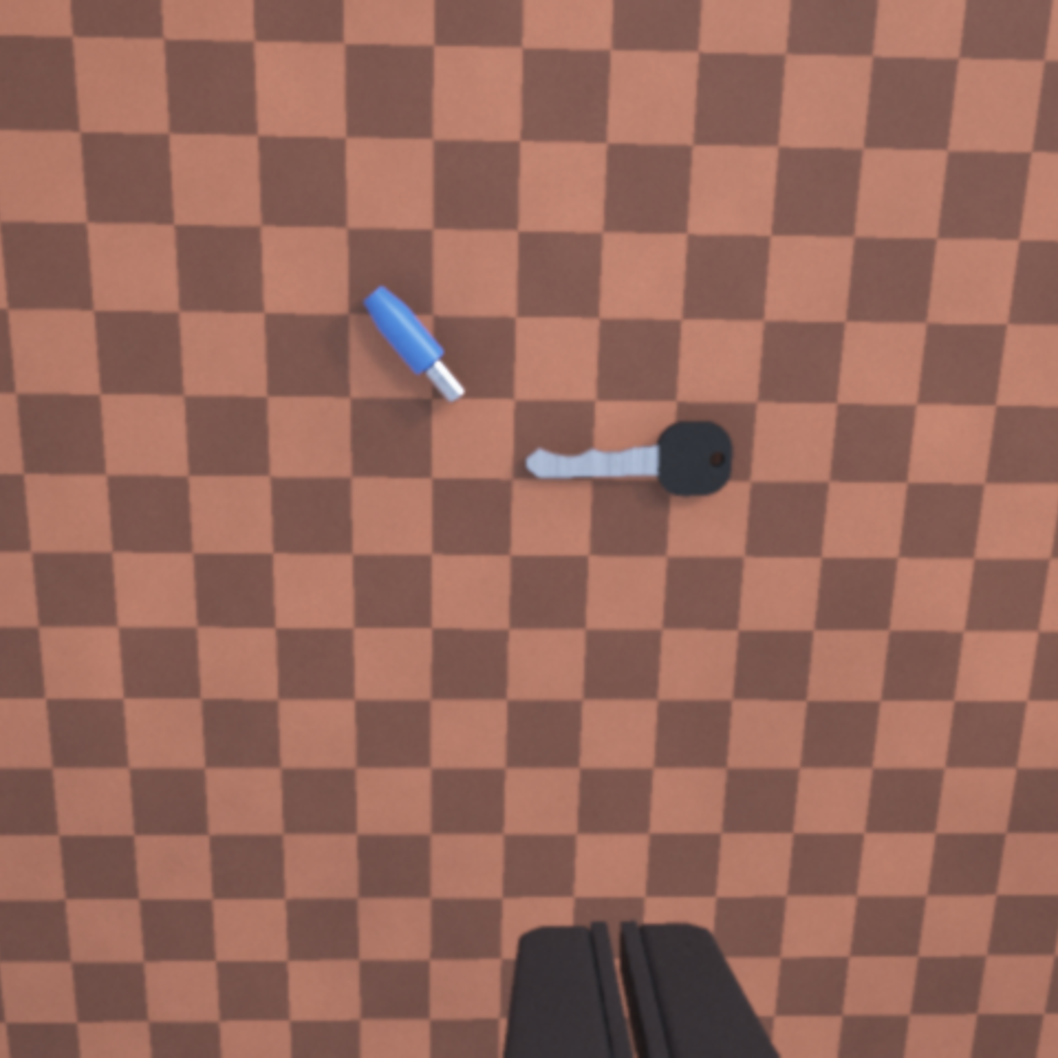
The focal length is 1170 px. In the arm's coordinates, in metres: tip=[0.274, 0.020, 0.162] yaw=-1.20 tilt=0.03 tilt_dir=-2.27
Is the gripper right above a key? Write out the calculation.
Key: at (664, 459)
Where the gripper would land: (502, 423)
Gap right in the picture: about 0.040 m
Gap up in the picture: about -0.009 m
Picture right, in the arm's axes = (cos(yaw), sin(yaw)) = (cos(-1.20), sin(-1.20)) = (0.362, -0.932)
Picture up, in the arm's axes = (-sin(yaw), cos(yaw)) = (0.932, 0.362)
Move = gap right * picture right + gap up * picture up = 0.040 * (0.362, -0.932) + (-0.009) * (0.932, 0.362) = (0.006, -0.041) m
Target = tip + move = (0.274, 0.020) + (0.006, -0.041) = (0.280, -0.021) m
Distance to move = sqrt(0.006^2 + (-0.041)^2) = 0.041 m
Lined up (within 0.02 m)? 0.041 >= 0.02, so no
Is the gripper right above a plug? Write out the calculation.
Plug: at (413, 342)
Where the gripper would land: (502, 423)
Gap right in the picture: about -0.020 m
Gap up in the picture: about 0.022 m
Picture right, in the arm's axes = (cos(yaw), sin(yaw)) = (cos(-1.20), sin(-1.20)) = (0.362, -0.932)
Picture up, in the arm's axes = (-sin(yaw), cos(yaw)) = (0.932, 0.362)
Move = gap right * picture right + gap up * picture up = -0.020 * (0.362, -0.932) + 0.022 * (0.932, 0.362) = (0.013, 0.027) m
Target = tip + move = (0.274, 0.020) + (0.013, 0.027) = (0.287, 0.047) m
Distance to move = sqrt(0.013^2 + 0.027^2) = 0.030 m
Lined up (within 0.02 m)? 0.030 >= 0.02, so no
